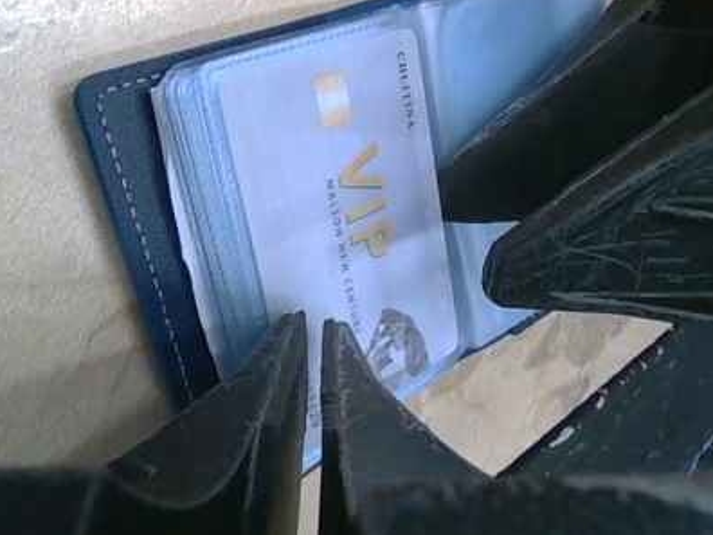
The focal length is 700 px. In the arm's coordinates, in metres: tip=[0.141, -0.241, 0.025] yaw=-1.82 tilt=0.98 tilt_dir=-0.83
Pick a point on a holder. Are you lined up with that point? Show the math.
Holder: pixel (132, 204)
Going straight down, the gripper lands at: (271, 321)
Gap right in the image ≈ -0.035 m
Gap up in the image ≈ 0.028 m
Image right, in the arm's axes = (cos(yaw), sin(yaw)) = (cos(-1.82), sin(-1.82)) = (-0.247, -0.969)
Image up, in the arm's axes = (-sin(yaw), cos(yaw)) = (0.969, -0.247)
Move = gap right × image right + gap up × image up = -0.035 × (-0.247, -0.969) + 0.028 × (0.969, -0.247) = (0.036, 0.027) m
New position = tip + move = (0.141, -0.241) + (0.036, 0.027) = (0.177, -0.214) m
Distance to move = √(0.036² + 0.027²) = 0.045 m
Lined up (within 0.02 m)? 0.045 ≥ 0.02, so no
